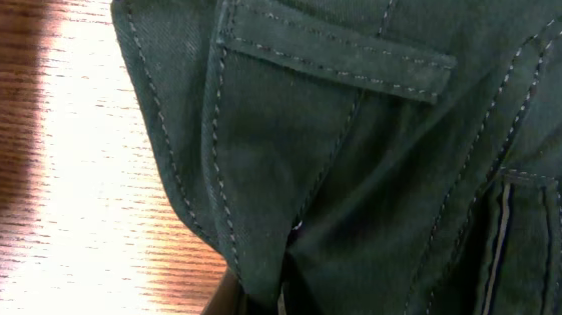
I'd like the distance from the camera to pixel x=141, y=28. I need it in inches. 3.3 in
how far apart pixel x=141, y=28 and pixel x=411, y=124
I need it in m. 0.085 m
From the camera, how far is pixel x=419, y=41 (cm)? 10.2 cm
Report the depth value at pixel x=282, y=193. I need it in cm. 9.7 cm
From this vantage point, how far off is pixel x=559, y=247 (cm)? 12.0 cm
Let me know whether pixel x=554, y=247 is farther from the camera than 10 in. no
